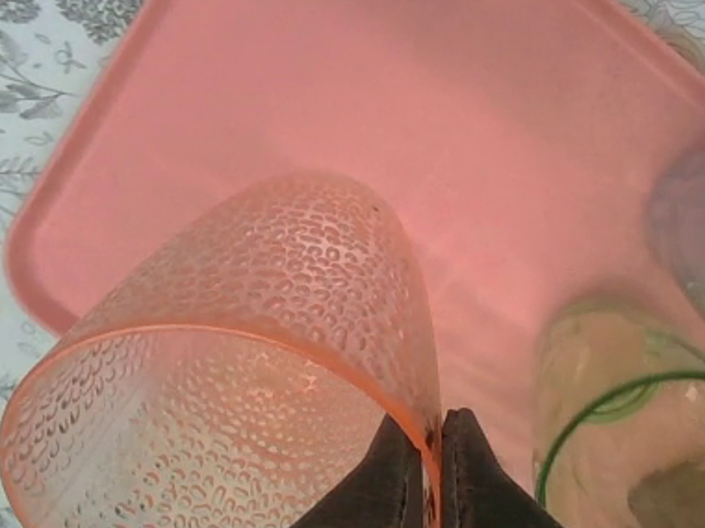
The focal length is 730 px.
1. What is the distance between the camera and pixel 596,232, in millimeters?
I'd say 322 millimeters.
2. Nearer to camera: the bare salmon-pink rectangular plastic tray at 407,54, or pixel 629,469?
It's pixel 629,469.
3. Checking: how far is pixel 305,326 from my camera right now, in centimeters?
Its depth is about 12 centimeters.
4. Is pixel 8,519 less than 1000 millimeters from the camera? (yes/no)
yes
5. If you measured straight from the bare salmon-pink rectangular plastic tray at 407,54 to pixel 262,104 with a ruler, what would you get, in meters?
Estimated: 0.07 meters.
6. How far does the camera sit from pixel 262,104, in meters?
Looks like 0.33 meters.
